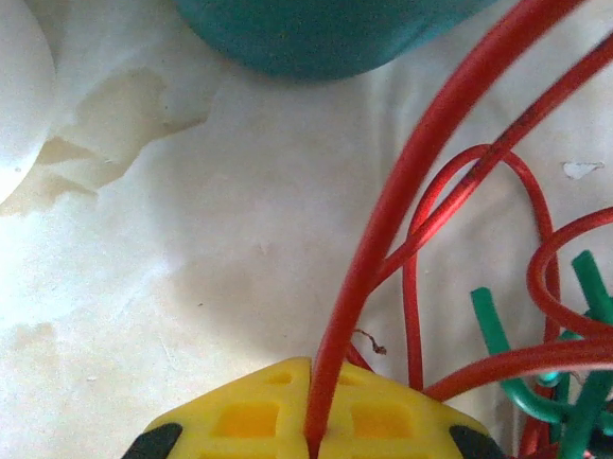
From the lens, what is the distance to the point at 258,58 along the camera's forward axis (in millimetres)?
105

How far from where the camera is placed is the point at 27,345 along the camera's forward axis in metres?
0.097

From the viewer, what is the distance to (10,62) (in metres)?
0.084

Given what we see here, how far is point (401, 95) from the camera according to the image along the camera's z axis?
0.118 m

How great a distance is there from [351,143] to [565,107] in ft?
0.213

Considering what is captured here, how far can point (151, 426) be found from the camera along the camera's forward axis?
0.064 metres

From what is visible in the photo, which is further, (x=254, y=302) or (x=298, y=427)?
(x=254, y=302)

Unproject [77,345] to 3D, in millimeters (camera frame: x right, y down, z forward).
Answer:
(-54, 27, 98)

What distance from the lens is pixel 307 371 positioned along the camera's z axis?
0.273 feet

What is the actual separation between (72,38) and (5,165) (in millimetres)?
48

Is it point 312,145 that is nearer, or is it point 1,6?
point 1,6

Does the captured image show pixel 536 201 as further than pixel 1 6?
Yes

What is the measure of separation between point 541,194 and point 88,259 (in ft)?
0.387

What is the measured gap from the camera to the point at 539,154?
4.55 inches

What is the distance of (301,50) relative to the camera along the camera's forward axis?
0.097 metres

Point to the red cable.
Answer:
[438,115]

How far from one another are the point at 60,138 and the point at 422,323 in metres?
0.105

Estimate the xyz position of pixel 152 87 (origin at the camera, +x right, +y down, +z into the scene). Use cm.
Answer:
(-4.3, -3.9, 11.6)
